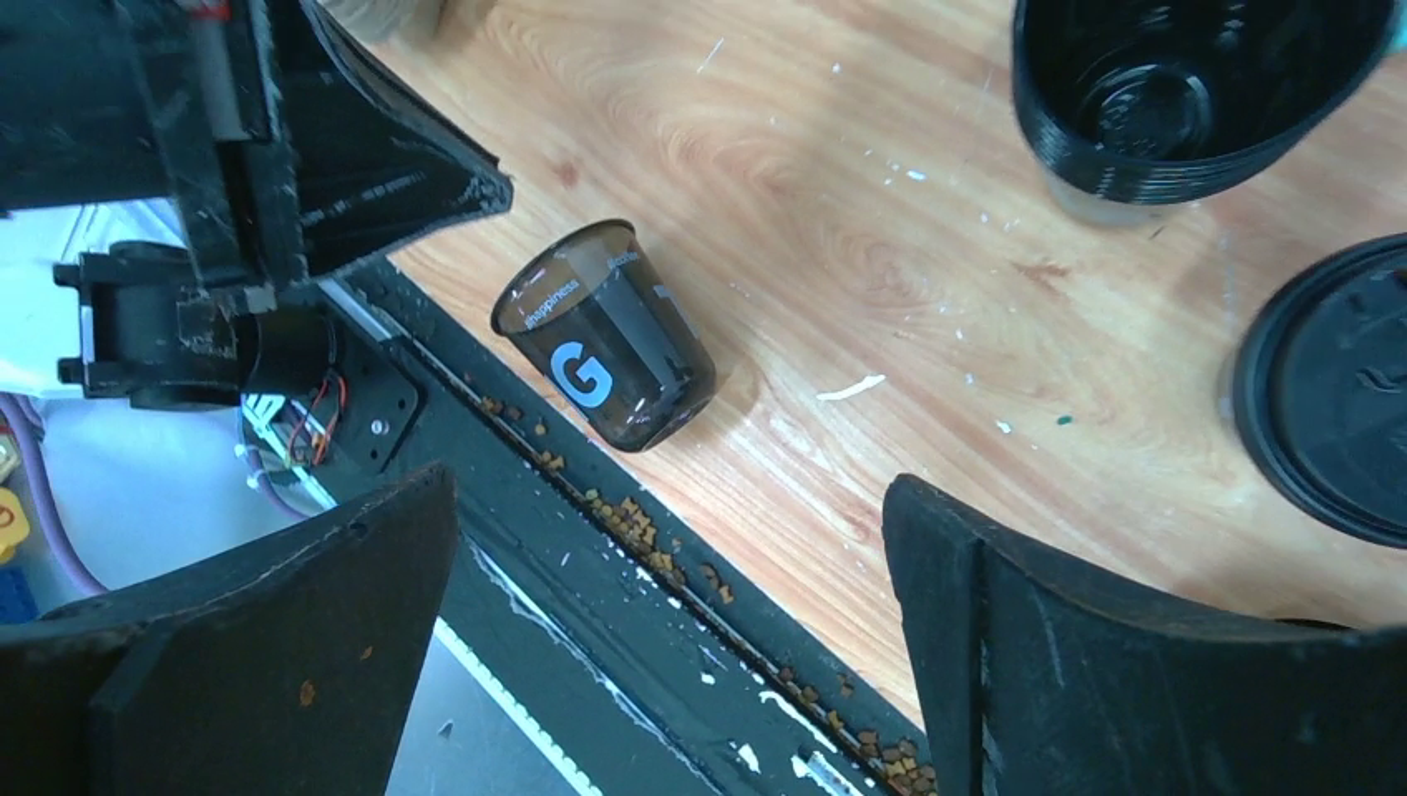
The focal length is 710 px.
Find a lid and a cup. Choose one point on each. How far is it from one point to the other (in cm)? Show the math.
Lid: at (1321, 364), depth ≈ 19.5 cm
Cup: at (588, 314), depth ≈ 31.6 cm
Difference across the image ≈ 22.3 cm
Depth difference = 31.6 - 19.5 = 12.1 cm
Distance = √(difference across the image² + depth difference²) = √(22.3² + 12.1²) = 25.4 cm
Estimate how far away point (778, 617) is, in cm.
38.2
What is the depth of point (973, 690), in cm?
9.8
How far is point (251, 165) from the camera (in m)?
0.179
